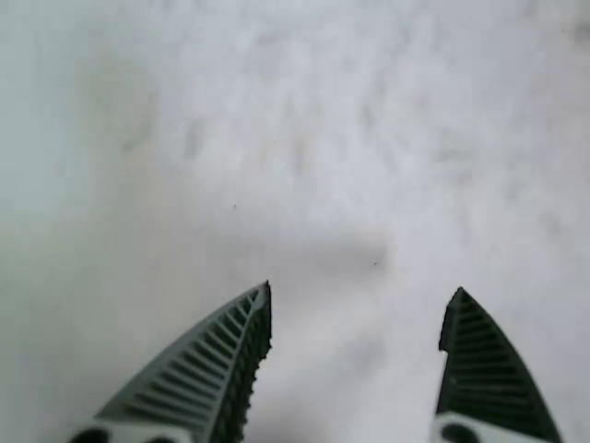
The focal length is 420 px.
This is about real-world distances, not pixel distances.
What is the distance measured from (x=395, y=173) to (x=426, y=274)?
3.5 cm

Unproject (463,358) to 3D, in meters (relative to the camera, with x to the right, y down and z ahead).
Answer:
(0.040, 0.032, 0.096)

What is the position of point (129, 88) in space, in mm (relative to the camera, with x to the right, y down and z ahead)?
(-56, -46, 152)

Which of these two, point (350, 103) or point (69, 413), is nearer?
point (350, 103)

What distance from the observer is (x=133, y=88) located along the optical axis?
152 millimetres

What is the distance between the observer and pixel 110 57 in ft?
0.502

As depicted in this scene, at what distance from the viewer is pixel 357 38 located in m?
0.139

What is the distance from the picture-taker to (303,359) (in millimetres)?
146

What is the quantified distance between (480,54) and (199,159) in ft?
0.322

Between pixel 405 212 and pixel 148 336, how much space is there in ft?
0.333

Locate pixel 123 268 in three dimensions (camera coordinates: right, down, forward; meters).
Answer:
(-0.059, 0.019, 0.154)

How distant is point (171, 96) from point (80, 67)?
3.7 centimetres

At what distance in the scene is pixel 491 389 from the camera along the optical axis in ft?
0.286

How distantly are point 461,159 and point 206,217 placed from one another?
88 mm

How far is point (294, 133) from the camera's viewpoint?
14.3 cm

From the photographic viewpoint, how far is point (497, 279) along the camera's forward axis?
0.136 meters

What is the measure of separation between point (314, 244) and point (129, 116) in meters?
0.081

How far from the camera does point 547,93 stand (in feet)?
0.429

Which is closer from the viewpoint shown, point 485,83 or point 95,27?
point 485,83

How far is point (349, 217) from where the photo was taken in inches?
5.57

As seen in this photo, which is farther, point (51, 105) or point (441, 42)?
point (51, 105)
